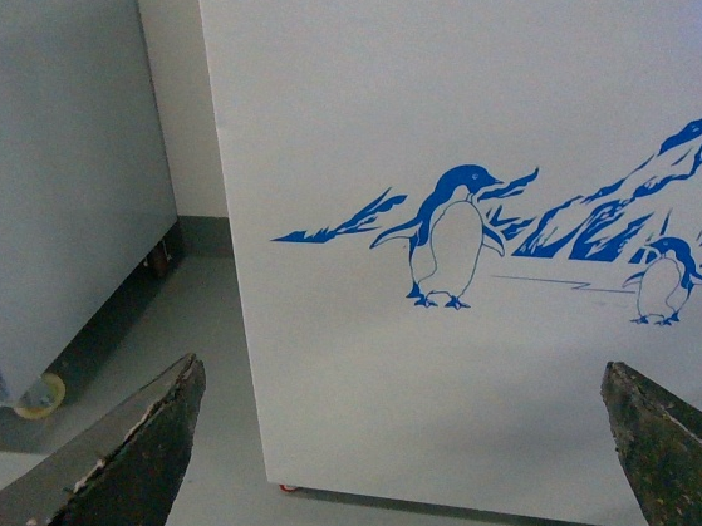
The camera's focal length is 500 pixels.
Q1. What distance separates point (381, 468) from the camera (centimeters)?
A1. 54.9 centimeters

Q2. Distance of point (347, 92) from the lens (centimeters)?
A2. 35.0 centimeters

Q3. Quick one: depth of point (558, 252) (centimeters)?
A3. 38.1 centimeters

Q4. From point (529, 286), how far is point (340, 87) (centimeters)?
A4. 21.3 centimeters

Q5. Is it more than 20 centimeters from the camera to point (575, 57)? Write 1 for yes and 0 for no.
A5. 1

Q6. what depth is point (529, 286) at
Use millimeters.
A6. 402 millimeters

